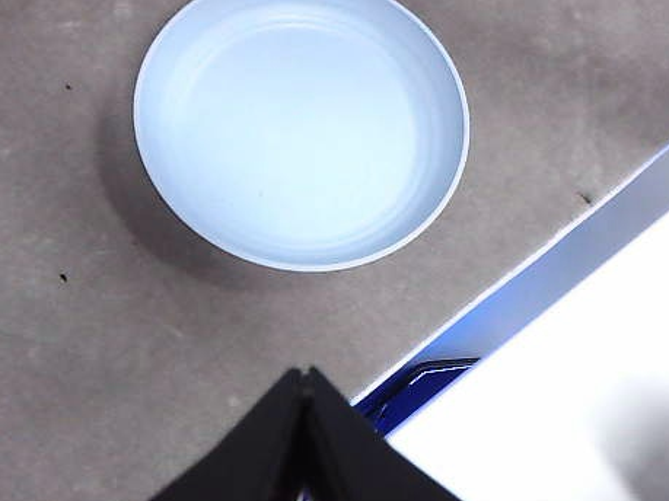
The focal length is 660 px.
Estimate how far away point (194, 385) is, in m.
0.362
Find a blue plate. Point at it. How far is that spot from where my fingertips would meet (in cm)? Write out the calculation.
Where the fingertips would meet: at (307, 414), depth ≈ 12.3 cm
Blue plate: at (300, 118), depth ≈ 41.5 cm
Forward = object depth - fingertip depth = 41.5 - 12.3 = 29.2 cm
Right of the fingertips ≈ -0.2 cm
Down from the fingertips ≈ -11.6 cm
Total distance = sqrt(forward^2 + right^2 + down^2) = sqrt(29.2^2 + (-0.2)^2 + (-11.6)^2) = 31.4 cm
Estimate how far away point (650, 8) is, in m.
0.474
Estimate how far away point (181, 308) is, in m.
0.375
